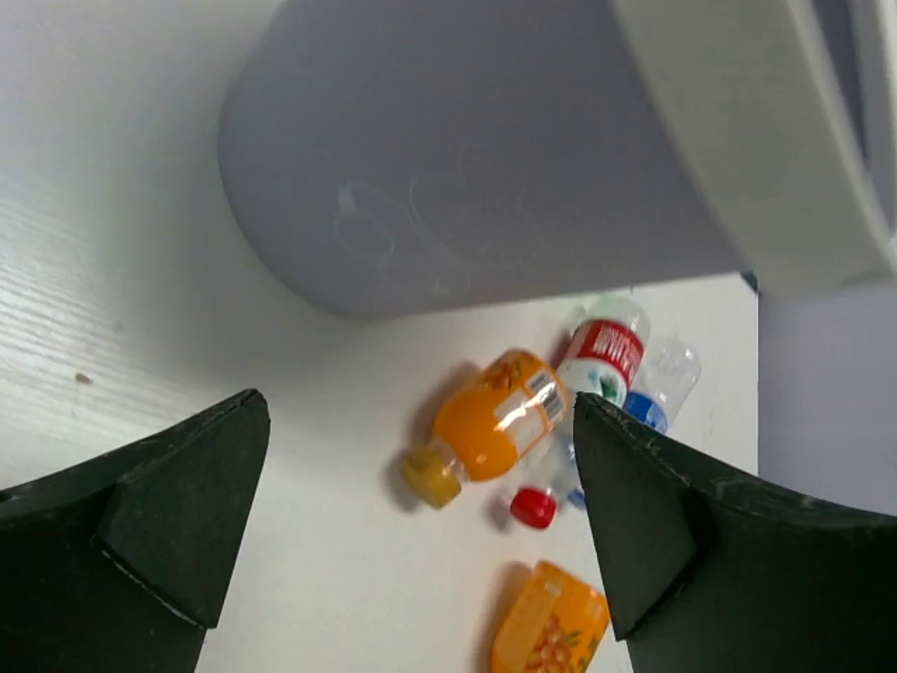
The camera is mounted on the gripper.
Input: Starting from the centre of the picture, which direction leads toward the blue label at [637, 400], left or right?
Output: right
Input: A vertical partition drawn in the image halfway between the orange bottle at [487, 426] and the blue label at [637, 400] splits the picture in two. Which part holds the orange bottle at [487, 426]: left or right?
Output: left
